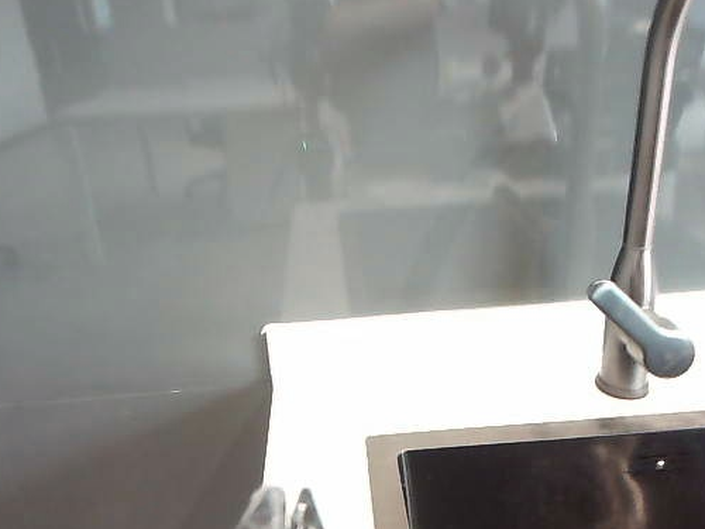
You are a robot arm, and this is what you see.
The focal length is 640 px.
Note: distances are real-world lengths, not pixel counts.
How long would a straight line from the spot at 649,54 to the spot at 143,165 be? No need to be exact. Tell me briefly. -> Roughly 17 inches in a straight line.
Say which is more distant from the camera: the spot at 137,505 or the spot at 418,215. Tell me briefly. -> The spot at 137,505 is further.
Tell me if the spot at 341,374 is nearer to the camera than 20 inches. -> no
Give the depth of the spot at 143,165 relative to the camera. No need to be exact. Tell me briefly. -> Approximately 23 inches.
I'd like to know the distance between the spot at 341,374 and the spot at 137,505. No need to be exact. Tell me briefly. -> Close to 11 inches.
the spot at 649,54 or the spot at 523,282 nearer to camera
Tell me briefly. -> The spot at 649,54, I think.
How far is the spot at 45,267 away from the spot at 418,215? No need to be exact. Tell me briefly. -> Best guess: 14 inches.
